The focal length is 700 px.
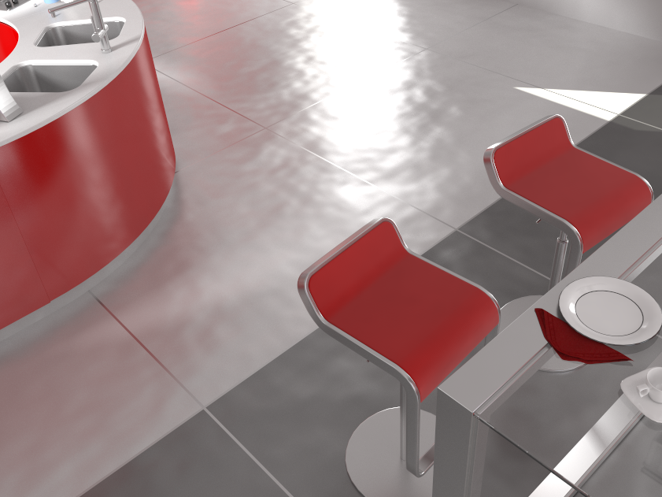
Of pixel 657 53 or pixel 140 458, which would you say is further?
pixel 657 53

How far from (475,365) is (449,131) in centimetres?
286

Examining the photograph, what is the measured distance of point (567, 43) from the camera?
4963 millimetres

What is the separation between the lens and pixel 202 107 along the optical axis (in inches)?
180

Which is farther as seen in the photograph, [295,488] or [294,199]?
[294,199]

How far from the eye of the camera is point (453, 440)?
4.87ft

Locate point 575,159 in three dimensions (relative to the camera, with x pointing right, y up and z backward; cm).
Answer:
(87, 32, -250)

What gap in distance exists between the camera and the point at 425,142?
13.3 feet

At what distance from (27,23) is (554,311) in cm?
312

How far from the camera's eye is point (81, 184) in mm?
2953

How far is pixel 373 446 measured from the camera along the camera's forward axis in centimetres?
249

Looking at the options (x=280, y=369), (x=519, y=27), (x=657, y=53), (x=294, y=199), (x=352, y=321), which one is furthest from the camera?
(x=519, y=27)

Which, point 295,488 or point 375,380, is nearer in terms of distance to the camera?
point 295,488

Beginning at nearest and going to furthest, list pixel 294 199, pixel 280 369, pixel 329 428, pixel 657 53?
1. pixel 329 428
2. pixel 280 369
3. pixel 294 199
4. pixel 657 53

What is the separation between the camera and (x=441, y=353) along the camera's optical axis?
187 cm

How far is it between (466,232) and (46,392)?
78.9 inches

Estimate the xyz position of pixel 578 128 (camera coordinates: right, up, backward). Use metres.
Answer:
(1.44, 0.70, -4.07)

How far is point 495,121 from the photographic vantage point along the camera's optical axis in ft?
13.7

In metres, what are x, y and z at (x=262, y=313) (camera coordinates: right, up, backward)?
(-0.30, -0.28, -3.05)

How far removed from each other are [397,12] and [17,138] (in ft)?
12.3

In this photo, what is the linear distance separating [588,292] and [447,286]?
1.62 feet

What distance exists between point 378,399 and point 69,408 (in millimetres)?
1198

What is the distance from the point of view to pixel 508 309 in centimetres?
296
